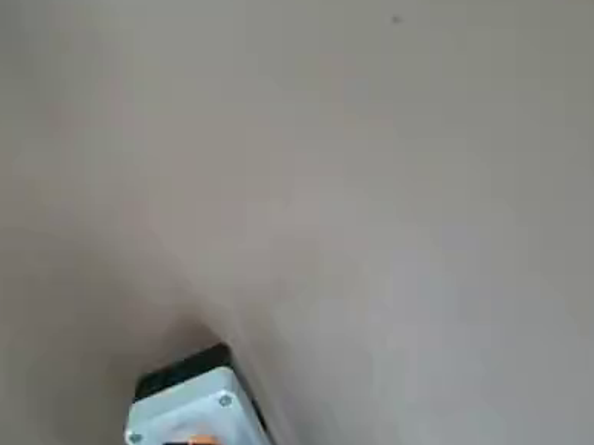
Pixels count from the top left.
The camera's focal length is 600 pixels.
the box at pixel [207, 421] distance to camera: 328 mm.
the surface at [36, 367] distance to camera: 372 mm.
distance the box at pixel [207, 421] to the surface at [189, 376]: 38 mm.
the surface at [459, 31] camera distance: 368 mm.
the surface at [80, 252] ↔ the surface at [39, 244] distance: 26 mm.
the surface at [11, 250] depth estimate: 353 mm.
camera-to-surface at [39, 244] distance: 355 mm.
